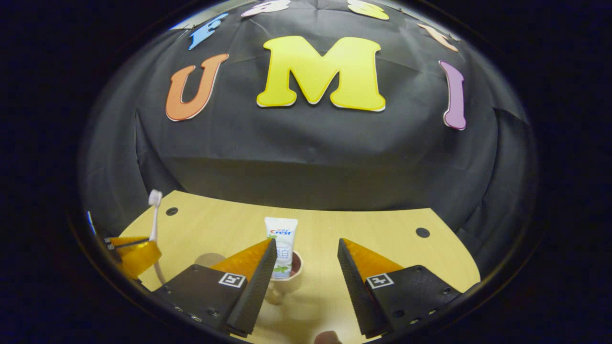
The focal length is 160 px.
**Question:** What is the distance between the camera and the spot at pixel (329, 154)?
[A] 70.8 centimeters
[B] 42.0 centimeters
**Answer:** B

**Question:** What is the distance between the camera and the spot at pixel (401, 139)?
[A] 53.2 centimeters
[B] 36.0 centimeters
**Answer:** B

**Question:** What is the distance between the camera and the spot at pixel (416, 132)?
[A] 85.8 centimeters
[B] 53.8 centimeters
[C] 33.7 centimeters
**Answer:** C

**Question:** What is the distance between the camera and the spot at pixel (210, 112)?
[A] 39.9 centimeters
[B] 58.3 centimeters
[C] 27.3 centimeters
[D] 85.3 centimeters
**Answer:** A

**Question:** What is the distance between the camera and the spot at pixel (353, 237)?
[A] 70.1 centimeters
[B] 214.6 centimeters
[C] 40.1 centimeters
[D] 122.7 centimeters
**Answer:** C

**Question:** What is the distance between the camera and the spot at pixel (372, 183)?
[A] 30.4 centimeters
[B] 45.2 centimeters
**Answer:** B

